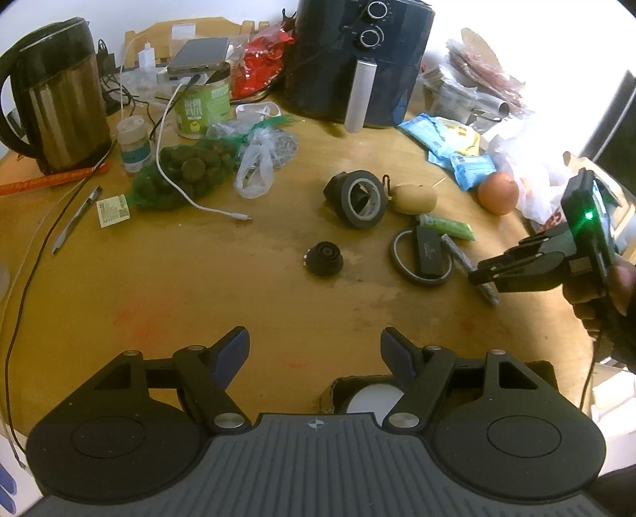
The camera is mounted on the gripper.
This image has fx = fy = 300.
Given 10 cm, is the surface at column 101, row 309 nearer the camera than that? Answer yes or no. No.
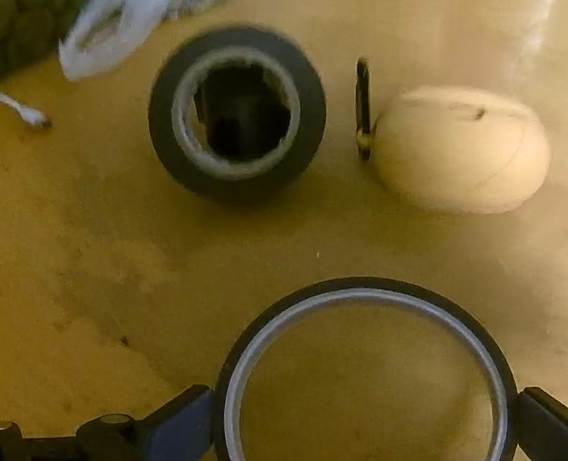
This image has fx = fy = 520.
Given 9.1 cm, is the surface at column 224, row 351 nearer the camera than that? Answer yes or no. No.
